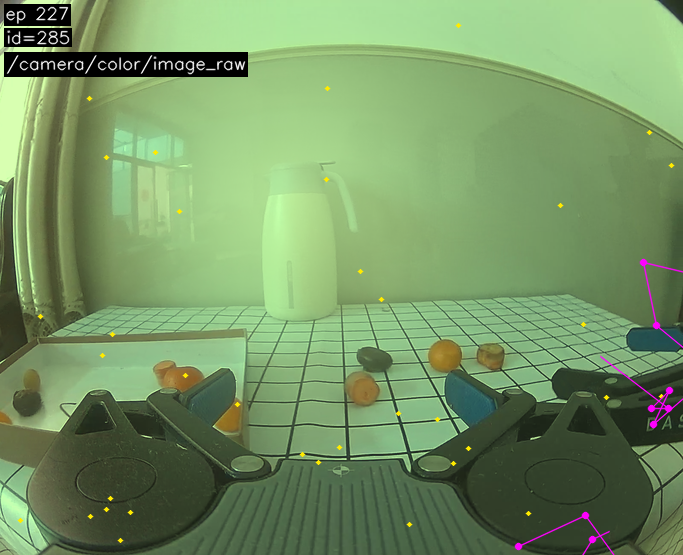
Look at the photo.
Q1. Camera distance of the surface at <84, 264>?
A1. Close to 62.7 cm.

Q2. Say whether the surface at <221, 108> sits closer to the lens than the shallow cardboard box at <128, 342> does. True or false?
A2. False

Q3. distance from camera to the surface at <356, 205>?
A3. 61.8 cm.

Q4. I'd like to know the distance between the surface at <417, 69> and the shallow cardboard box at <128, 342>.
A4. Around 73.3 cm, point to point.

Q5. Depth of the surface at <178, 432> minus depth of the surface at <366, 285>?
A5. Close to -58.0 cm.

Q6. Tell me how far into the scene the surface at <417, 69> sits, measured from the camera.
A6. Depth: 55.3 cm.

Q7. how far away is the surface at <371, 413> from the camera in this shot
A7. It's about 27.9 cm away.

